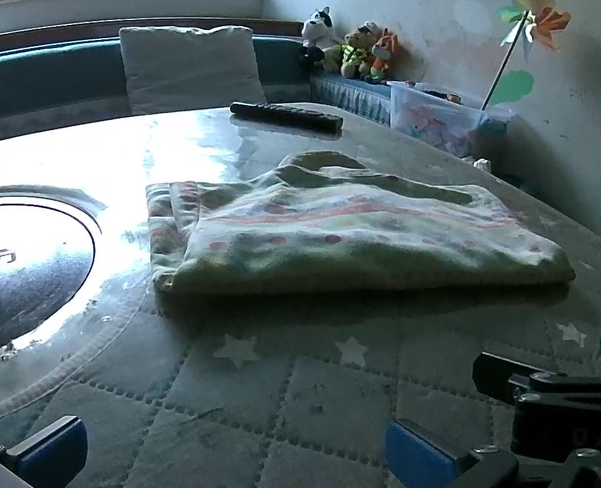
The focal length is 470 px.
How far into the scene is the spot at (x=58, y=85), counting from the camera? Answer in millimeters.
1611 millimeters, roughly.
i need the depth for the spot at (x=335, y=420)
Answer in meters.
Its depth is about 0.195 meters.
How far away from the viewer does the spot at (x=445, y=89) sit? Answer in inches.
70.9 inches from the camera.
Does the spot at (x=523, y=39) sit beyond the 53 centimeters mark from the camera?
Yes.
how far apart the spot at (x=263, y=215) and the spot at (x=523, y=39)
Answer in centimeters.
About 144.3 centimeters apart.
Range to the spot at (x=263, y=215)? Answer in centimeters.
Estimated at 32.3 centimeters.
